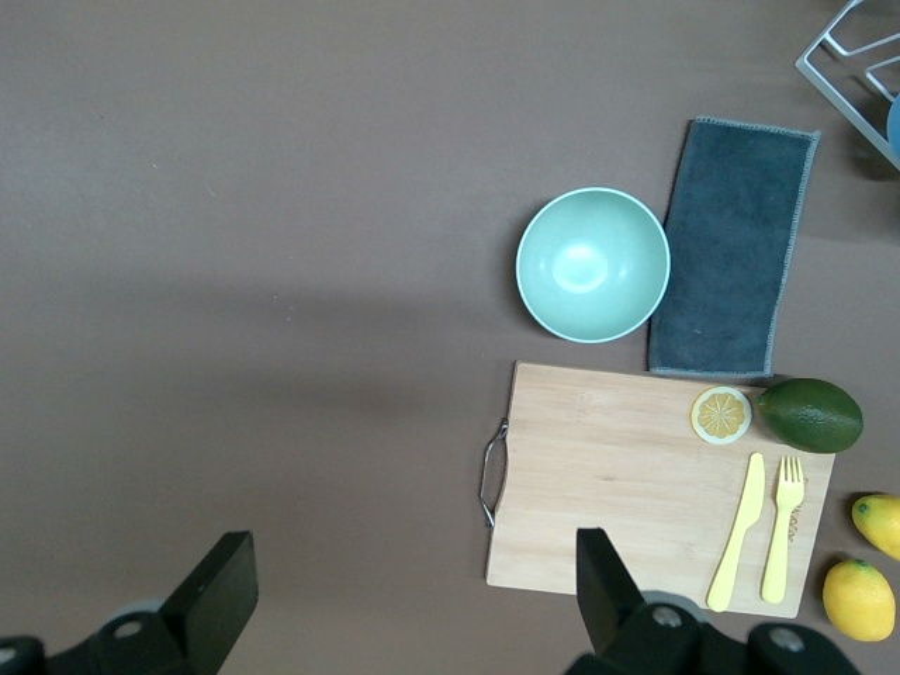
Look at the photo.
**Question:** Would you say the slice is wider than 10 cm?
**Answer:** nope

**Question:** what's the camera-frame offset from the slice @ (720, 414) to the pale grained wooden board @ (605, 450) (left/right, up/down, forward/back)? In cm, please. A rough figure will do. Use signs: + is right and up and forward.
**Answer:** -11, -4, 1

